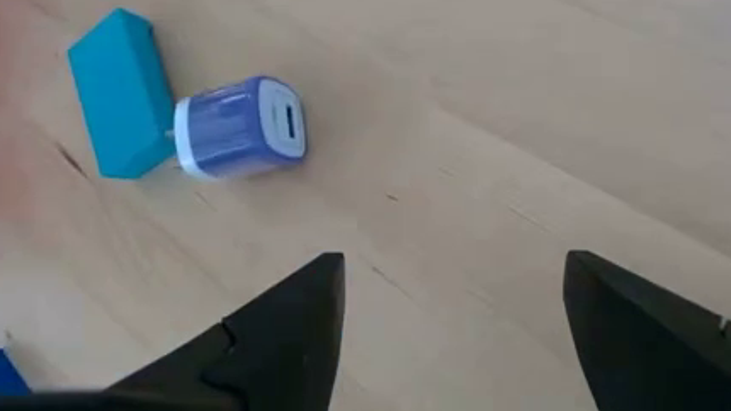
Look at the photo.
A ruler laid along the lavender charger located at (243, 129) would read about 4.4 centimetres.
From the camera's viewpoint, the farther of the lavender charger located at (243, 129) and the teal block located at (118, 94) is the teal block.
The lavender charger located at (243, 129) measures 3.0 centimetres across.
